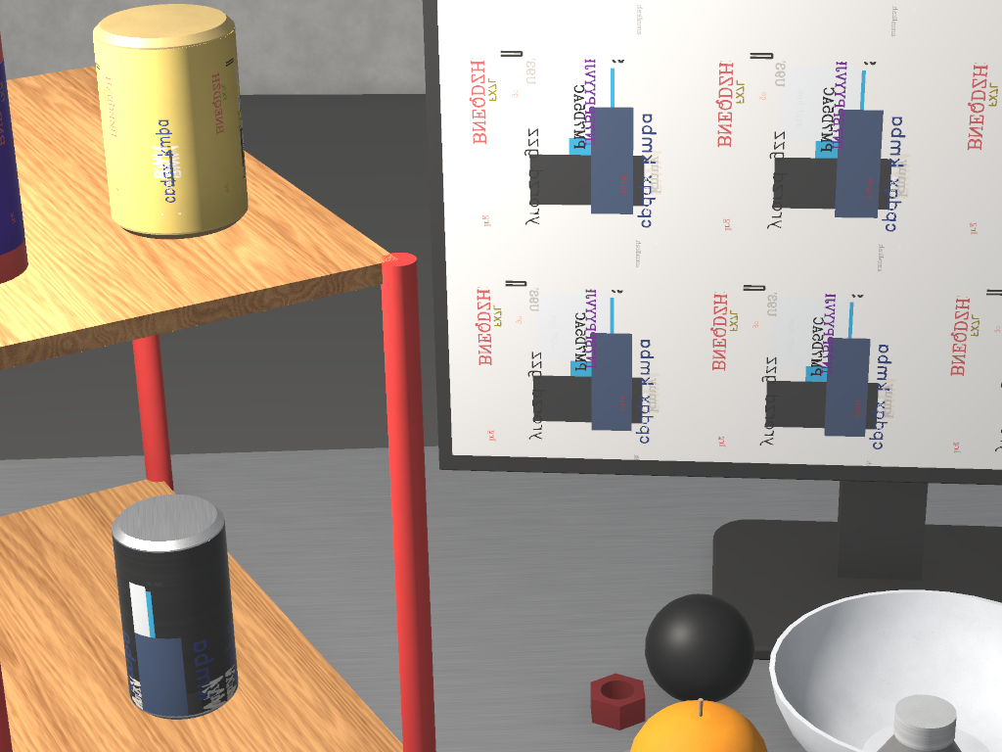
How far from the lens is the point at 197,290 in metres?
1.082

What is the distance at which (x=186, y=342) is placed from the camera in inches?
133.39

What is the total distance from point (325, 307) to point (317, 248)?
7.804 feet

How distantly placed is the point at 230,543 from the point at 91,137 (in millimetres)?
338

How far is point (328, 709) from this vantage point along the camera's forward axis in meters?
1.300

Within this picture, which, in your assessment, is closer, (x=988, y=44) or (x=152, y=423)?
(x=988, y=44)

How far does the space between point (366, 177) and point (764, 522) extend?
2.646m

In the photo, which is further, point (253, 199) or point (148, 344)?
point (148, 344)

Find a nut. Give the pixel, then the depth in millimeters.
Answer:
(617, 701), 1292 millimeters

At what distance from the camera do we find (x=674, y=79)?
1.289 m

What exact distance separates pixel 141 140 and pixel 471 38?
0.252 metres

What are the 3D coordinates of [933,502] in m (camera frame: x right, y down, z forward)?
(0.310, 0.091, 1.545)

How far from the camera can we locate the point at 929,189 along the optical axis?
4.273 feet

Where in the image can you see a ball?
[700,648]

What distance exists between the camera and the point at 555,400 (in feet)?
4.549

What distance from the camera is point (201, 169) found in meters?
1.131

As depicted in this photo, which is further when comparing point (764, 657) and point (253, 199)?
point (764, 657)

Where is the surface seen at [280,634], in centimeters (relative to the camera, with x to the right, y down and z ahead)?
(-14.1, 16.5, 137.8)

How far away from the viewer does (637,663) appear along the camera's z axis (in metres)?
1.361
